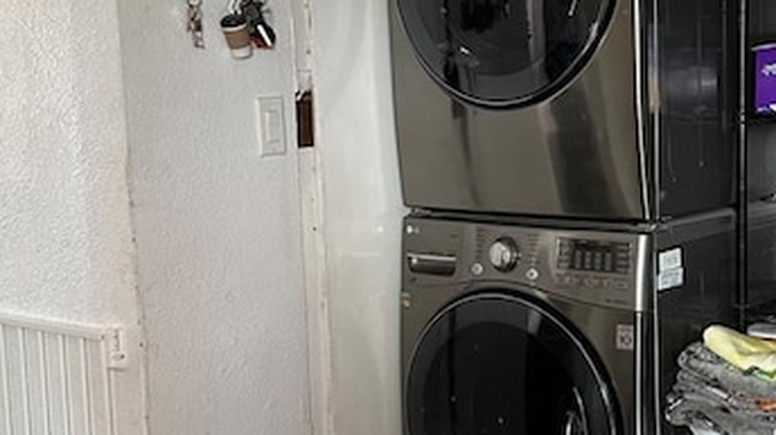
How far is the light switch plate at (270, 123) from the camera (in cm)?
255.1
